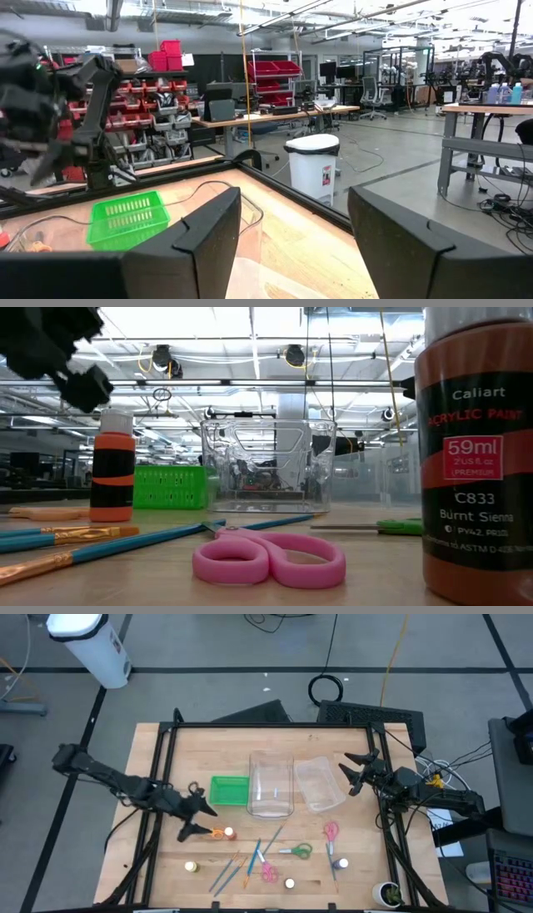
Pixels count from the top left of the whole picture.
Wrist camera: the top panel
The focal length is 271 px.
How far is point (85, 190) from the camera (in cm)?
66.8
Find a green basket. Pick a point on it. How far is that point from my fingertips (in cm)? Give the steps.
Where the fingertips would meet: at (294, 197), depth ≈ 10.9 cm
Green basket: at (125, 217), depth ≈ 51.0 cm
Ahead = object depth - fingertip depth = 51.0 - 10.9 = 40.1 cm
Right of the fingertips ≈ -28.1 cm
Down from the fingertips ≈ 10.9 cm
Total distance = √(ahead² + right² + down²) = √(40.1² + (-28.1)² + 10.9²) = 50.2 cm
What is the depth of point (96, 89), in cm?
69.5
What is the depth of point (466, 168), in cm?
236.7
